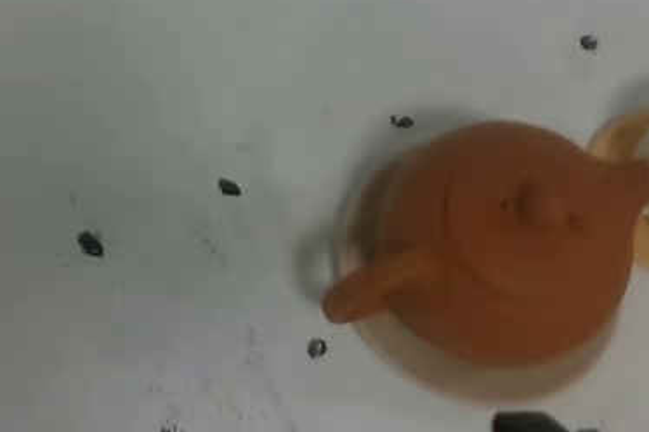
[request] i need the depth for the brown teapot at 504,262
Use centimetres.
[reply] 34.5 cm
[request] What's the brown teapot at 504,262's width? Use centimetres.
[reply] 8.6 cm
